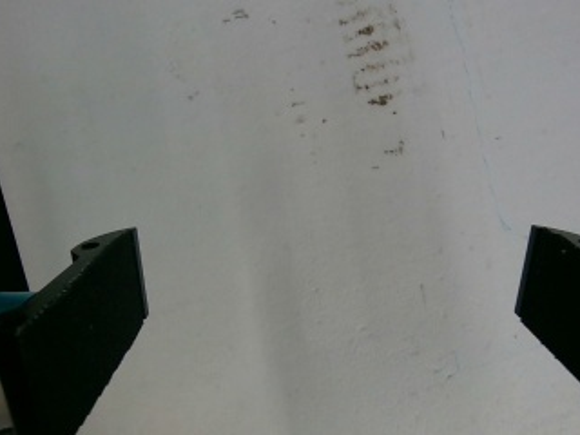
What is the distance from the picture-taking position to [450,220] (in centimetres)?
26.2

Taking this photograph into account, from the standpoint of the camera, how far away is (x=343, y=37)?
0.813 ft

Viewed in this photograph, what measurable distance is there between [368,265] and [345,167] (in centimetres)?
6.5

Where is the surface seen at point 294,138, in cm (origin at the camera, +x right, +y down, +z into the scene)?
(0.3, -5.0, 24.8)

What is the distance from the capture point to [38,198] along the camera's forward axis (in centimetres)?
23.3

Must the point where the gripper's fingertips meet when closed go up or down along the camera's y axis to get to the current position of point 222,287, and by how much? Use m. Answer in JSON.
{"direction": "down", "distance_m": 0.037}

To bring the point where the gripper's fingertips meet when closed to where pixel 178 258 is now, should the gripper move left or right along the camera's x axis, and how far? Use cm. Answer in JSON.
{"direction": "left", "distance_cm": 7.7}

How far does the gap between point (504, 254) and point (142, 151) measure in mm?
246

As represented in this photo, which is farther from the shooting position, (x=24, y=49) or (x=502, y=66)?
(x=502, y=66)

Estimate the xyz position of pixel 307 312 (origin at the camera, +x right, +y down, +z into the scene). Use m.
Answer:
(0.011, 0.061, 0.252)

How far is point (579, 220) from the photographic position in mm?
272

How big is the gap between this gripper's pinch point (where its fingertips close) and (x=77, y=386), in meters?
0.067

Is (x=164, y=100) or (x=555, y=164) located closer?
(x=164, y=100)

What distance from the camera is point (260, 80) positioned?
0.245 meters

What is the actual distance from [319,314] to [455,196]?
119mm

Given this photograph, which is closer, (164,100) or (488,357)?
(164,100)

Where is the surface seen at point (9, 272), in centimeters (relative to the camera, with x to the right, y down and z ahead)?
(-17.6, 3.5, 24.5)

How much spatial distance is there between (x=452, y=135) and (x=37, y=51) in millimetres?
262

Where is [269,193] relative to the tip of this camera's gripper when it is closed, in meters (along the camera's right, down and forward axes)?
(-0.021, -0.022, 0.135)

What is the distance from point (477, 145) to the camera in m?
0.262

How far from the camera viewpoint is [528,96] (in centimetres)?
26.5

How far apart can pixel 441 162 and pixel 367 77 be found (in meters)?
0.074

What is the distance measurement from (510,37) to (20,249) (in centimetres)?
33.9

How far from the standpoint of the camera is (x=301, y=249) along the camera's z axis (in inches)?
9.88

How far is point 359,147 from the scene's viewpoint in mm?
253
